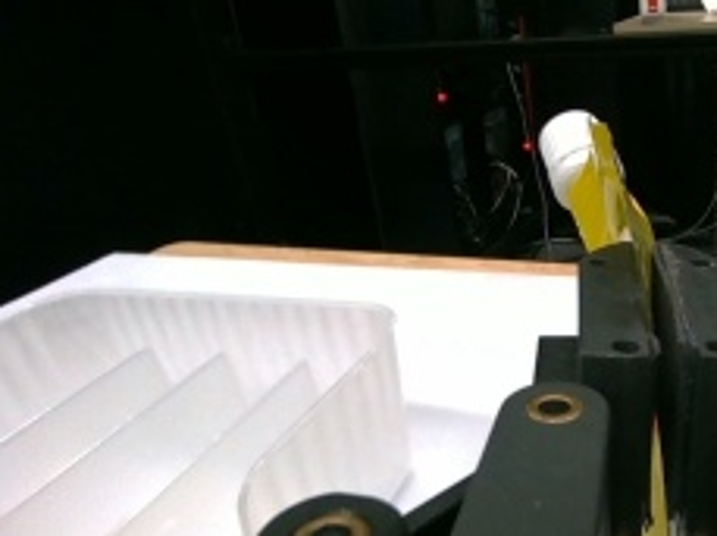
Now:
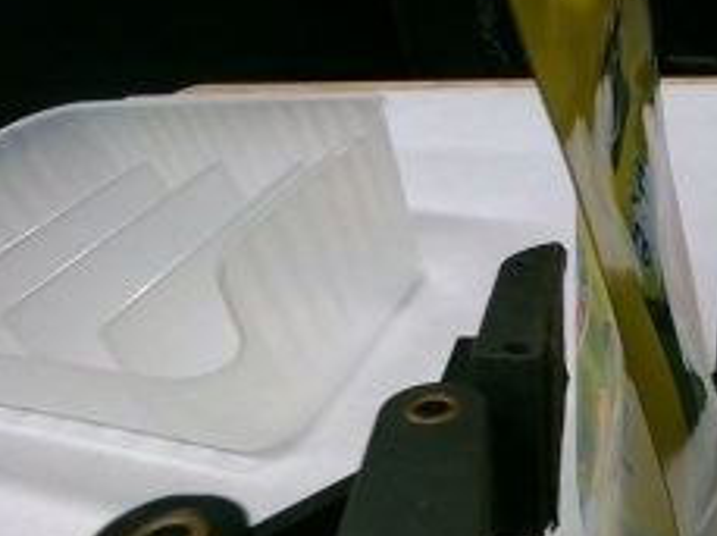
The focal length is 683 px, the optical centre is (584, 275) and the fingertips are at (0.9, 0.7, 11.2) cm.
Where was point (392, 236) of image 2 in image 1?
[390, 439]
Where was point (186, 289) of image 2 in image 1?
[192, 499]
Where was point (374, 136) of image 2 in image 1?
[383, 349]
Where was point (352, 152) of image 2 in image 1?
[364, 367]
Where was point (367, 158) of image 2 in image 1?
[376, 370]
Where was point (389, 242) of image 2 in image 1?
[387, 445]
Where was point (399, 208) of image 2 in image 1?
[396, 408]
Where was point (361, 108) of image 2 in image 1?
[371, 317]
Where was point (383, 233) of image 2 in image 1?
[382, 436]
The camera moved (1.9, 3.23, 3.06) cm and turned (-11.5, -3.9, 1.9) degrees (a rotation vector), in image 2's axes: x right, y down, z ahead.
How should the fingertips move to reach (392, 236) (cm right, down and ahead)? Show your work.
Match in image 1: (390, 439)
Lens distortion: small
Corrected for the turn = (390, 439) rotated by (11.5, 3.9, -1.9) degrees = (447, 303)
Parallax in y = 303 - 236 = 67 px
Pixels from centre = 303 - 275 = 28 px
Depth = (focal length · move down - pixels from centre · move ahead) / parallax = (683 · 3.23 - 28 · 3.06) / 67 = (2206.09 - 85.68) / 67 = 2120.41 / 67 = 31.6 cm
Right of the camera = (x - centre x) · depth / focal length = (392 - 584) · 31.6 / 683 = -8.9 cm
Down from the camera = (y - centre y) · depth / focal length = (236 - 275) · 31.6 / 683 = -1.8 cm
From the fingertips = (right, down, depth) - fingertips = (-8.9, -1.8, 31.6) - (0.9, 0.7, 11.2) = (-9.8, -2.5, 20.4) cm
If I closed now, would that point be between the fingertips? no
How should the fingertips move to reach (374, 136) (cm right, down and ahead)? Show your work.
Match in image 1: (383, 349)
Lens distortion: small
Corrected for the turn = (383, 349) rotated by (11.5, 3.9, -1.9) degrees = (433, 217)
Parallax in y = 217 - 136 = 81 px
Pixels from centre = 217 - 275 = -58 px
Depth = (focal length · move down - pixels from centre · move ahead) / parallax = (683 · 3.23 - (-58) · 3.06) / 81 = (2206.09 - (-177.48)) / 81 = 2383.57 / 81 = 29.4 cm
Right of the camera = (x - centre x) · depth / focal length = (374 - 584) · 29.4 / 683 = -9.0 cm
Down from the camera = (y - centre y) · depth / focal length = (136 - 275) · 29.4 / 683 = -6.0 cm
From the fingertips = (right, down, depth) - fingertips = (-9.0, -6.0, 29.4) - (0.9, 0.7, 11.2) = (-9.9, -6.7, 18.2) cm
If I closed now, would that point be between the fingertips? no
